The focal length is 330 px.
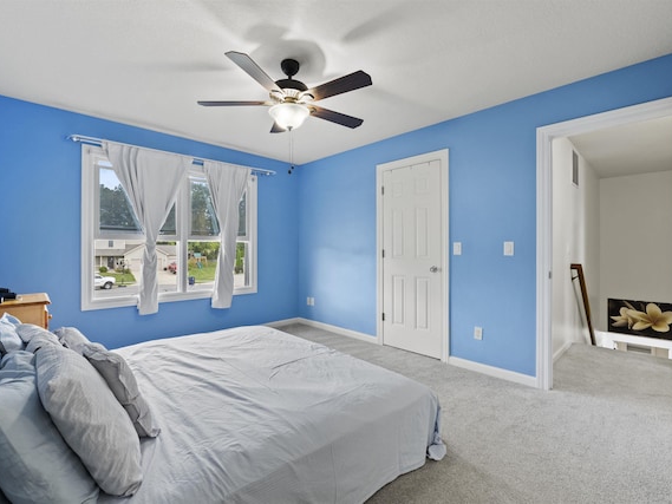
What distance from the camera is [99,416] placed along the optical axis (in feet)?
3.23

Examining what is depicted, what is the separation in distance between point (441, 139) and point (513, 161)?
2.63 feet

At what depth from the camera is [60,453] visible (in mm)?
912

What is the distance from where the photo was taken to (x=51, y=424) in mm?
938

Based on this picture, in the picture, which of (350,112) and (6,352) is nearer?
(6,352)

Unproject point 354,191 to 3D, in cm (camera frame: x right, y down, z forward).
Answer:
(25, -82, 453)

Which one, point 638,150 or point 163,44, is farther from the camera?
point 638,150

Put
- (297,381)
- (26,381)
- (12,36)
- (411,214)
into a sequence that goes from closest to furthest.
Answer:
(26,381)
(297,381)
(12,36)
(411,214)

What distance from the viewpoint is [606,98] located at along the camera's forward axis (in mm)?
2623

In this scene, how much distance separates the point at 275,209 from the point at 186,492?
4276 mm

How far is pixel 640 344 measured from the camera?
18.2ft

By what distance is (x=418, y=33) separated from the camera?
6.95 feet

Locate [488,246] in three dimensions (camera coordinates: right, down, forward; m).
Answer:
(1.48, -0.06, 3.29)

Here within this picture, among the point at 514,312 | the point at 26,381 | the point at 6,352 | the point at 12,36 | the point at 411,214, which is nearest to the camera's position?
the point at 26,381

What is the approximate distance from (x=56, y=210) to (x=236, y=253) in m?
2.04

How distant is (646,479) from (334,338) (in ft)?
10.3

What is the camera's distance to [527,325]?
3.03 meters

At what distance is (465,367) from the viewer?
135 inches

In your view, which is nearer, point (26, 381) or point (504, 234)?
point (26, 381)

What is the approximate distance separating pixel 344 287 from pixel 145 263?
249 centimetres

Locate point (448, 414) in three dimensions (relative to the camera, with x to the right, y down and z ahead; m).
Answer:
(0.81, 1.18, 2.45)

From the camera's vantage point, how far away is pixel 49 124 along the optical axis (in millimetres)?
3091

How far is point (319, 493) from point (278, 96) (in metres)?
2.30
